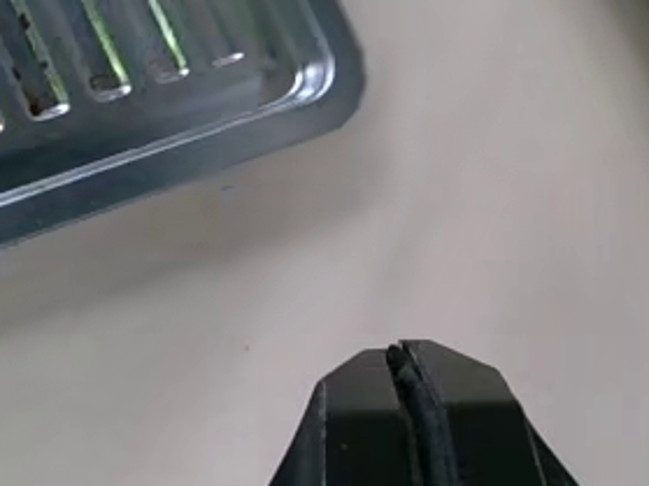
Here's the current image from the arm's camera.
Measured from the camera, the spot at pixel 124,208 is 19.5 centimetres away.
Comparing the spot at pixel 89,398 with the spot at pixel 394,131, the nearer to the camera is the spot at pixel 89,398.
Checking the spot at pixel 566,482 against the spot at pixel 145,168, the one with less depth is the spot at pixel 566,482.
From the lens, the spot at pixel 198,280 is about 19.4 centimetres away.
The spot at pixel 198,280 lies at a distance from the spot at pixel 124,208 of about 2.2 centimetres.
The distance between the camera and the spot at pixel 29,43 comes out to 18.4 centimetres.
